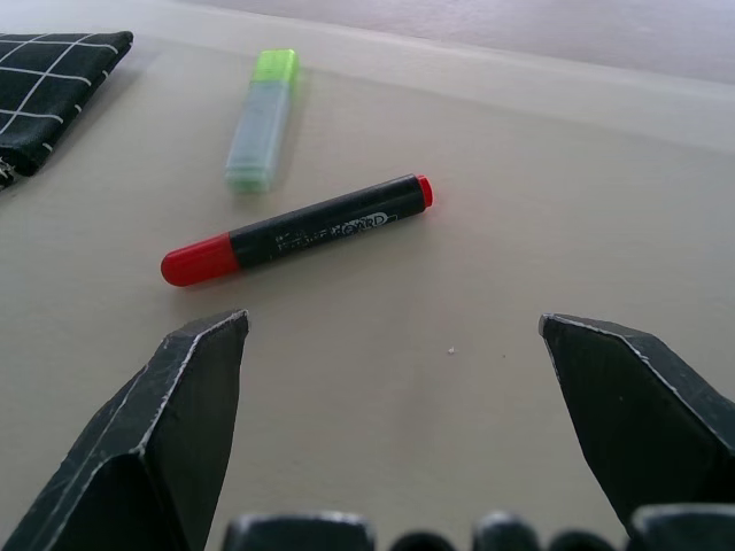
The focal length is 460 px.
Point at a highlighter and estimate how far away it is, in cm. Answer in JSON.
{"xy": [262, 118], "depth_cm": 22.5}
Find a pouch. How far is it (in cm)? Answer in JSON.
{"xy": [52, 91], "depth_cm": 25.6}
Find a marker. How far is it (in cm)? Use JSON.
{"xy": [296, 227], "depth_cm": 18.5}
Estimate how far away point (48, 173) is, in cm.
23.1
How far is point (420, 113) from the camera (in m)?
0.232
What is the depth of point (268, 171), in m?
0.209
